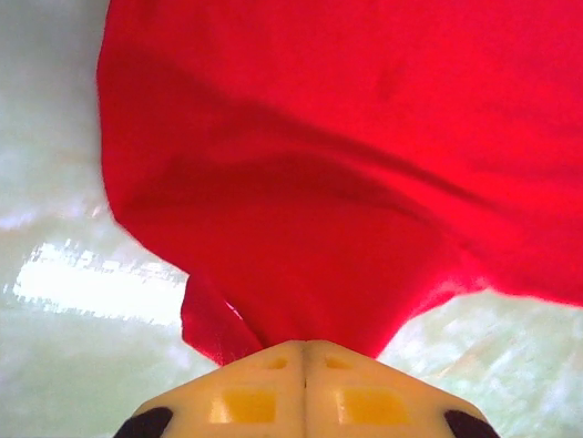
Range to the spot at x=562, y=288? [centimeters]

About 31.1 centimeters

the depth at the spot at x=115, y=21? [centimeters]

About 17.6 centimeters

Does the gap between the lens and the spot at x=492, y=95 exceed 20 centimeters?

Yes

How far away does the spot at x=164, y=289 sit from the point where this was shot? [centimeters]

About 21.7 centimeters

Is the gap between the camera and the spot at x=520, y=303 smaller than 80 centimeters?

Yes

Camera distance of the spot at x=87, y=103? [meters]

About 0.182 meters

